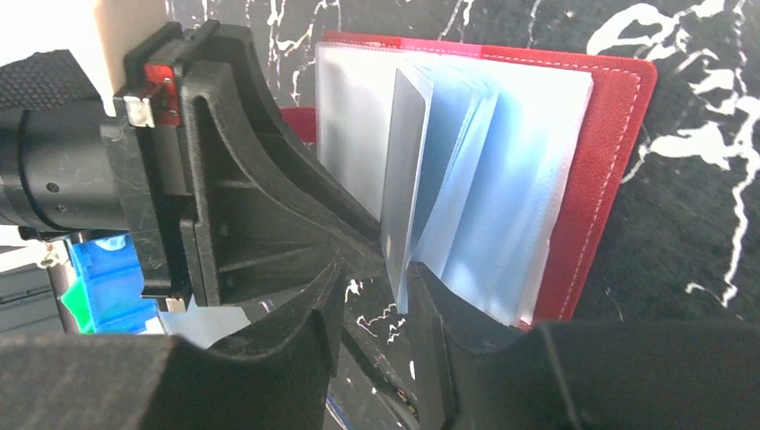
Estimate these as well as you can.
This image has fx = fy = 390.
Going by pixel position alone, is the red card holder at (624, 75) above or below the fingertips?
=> In the image, the red card holder at (624, 75) is above the fingertips.
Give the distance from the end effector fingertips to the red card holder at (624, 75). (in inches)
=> The fingertips are 4.1 in from the red card holder at (624, 75).
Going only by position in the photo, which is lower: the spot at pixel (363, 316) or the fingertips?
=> In the photo, the spot at pixel (363, 316) appears lower than the fingertips.
